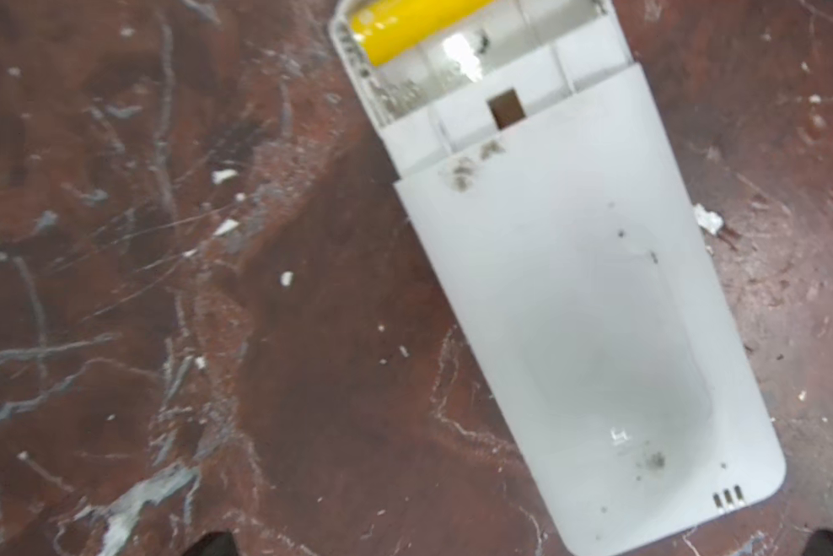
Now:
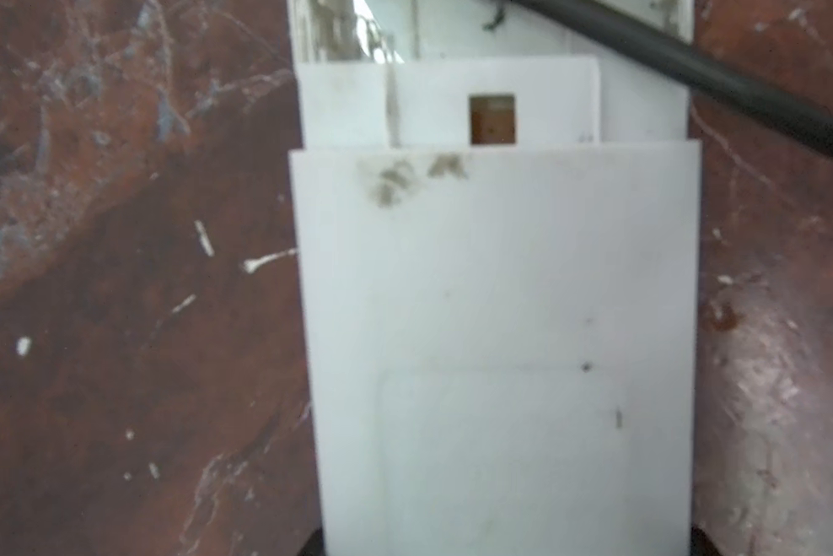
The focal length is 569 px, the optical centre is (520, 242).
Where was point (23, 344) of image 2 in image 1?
[286, 277]
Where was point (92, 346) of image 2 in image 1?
[342, 265]
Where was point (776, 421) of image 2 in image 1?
out of view
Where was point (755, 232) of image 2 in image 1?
[831, 59]
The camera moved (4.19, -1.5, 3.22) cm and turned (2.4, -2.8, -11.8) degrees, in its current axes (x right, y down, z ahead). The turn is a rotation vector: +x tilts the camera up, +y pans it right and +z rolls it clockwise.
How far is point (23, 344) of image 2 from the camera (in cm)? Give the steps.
Match in image 1: (286, 277)
Lens distortion: small
Without the rotation = (286, 277) rotated by (-2.4, 2.8, 11.8) degrees = (313, 255)
Disparity in x = 313 - 23 = 290 px
Pixels from centre = 313 - 520 = -207 px
Depth = (focal length * move right - pixels from centre * move ahead) / disparity = (569 * 4.19 - (-207) * 3.22) / 290 = (2384.11 - (-666.54)) / 290 = 3050.65 / 290 = 10.5 cm
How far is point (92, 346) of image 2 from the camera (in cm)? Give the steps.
Match in image 1: (342, 265)
Lens distortion: small
Without the rotation = (342, 265) rotated by (-2.4, 2.8, 11.8) degrees = (368, 255)
Disparity in x = 368 - 92 = 276 px
Pixels from centre = 368 - 520 = -152 px
Depth = (focal length * move right - pixels from centre * move ahead) / disparity = (569 * 4.19 - (-152) * 3.22) / 276 = (2384.11 - (-489.44)) / 276 = 2873.55 / 276 = 10.4 cm
